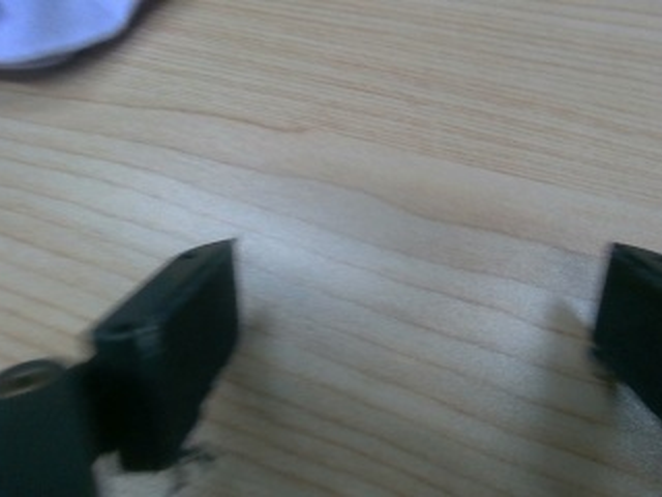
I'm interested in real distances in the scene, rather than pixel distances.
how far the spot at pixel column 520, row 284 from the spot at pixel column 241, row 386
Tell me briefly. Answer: approx 68 mm
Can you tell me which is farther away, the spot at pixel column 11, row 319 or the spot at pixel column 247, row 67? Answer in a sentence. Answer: The spot at pixel column 247, row 67 is the farther one.
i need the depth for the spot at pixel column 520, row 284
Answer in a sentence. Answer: The spot at pixel column 520, row 284 sits about 103 mm away.
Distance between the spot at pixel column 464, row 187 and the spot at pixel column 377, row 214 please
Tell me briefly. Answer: Roughly 25 mm in a straight line.
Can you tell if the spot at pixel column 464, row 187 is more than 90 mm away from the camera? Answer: Yes
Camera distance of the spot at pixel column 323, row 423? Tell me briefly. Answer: Estimated at 93 mm.
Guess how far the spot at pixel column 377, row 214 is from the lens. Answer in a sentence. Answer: The camera is 116 mm from the spot at pixel column 377, row 214.
